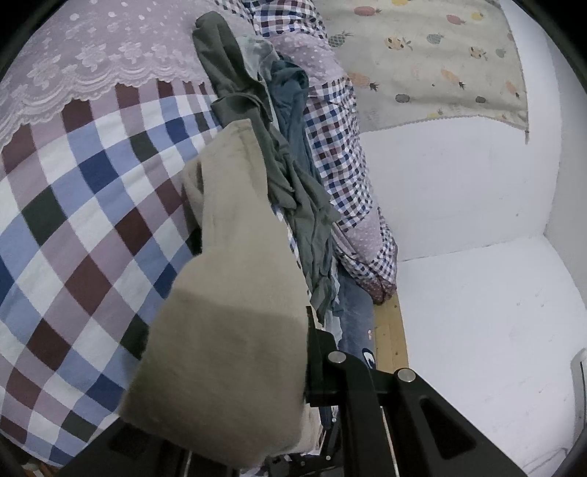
Operator: depth of the white wall seen at (458, 183)
Robot: 1196mm
Operator: What's the distance from my viewpoint to the gingham quilt seen at (341, 146)?
Robot: 772mm
Operator: What distance separates the white wall seen at (458, 183) from the spot at (357, 259)?
Robot: 990mm
Operator: How far does the camera sit from the spot at (258, 110)?
Robot: 289mm
Operator: Of the two, the spot at (434, 218) and the spot at (357, 259), which is closest to the camera?
Robot: the spot at (357, 259)
Operator: Is the spot at (263, 175) located more distant from the camera compared to the spot at (462, 364)?
Robot: no
